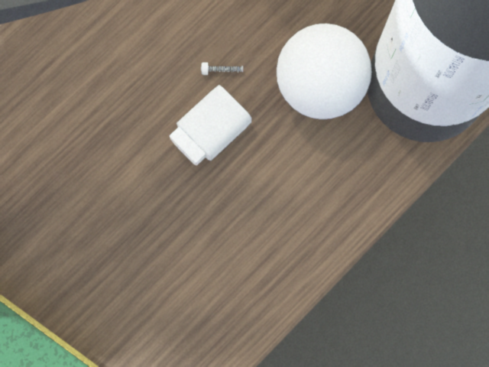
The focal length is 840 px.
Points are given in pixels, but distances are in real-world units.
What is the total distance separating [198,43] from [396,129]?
13.8 cm

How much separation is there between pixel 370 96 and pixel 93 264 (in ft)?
0.658

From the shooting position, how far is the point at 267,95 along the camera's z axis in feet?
1.745

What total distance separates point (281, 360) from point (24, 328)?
68.7 cm

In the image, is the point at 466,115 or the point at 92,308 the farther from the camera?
the point at 92,308

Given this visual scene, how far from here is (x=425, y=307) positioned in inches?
44.55

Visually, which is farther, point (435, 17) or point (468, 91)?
point (468, 91)

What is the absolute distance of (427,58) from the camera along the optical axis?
15.89 inches

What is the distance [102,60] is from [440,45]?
0.239 metres

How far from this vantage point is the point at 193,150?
1.670 ft

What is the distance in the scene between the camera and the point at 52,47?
1.771 feet

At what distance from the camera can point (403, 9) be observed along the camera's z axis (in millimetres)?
402

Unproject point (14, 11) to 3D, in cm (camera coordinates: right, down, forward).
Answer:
(-8.9, -6.6, 32.3)

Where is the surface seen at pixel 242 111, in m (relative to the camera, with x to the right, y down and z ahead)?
(-0.001, -0.044, 0.511)

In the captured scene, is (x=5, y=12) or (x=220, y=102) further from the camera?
(x=220, y=102)

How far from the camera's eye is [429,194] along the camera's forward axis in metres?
1.162

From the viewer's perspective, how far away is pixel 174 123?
529mm

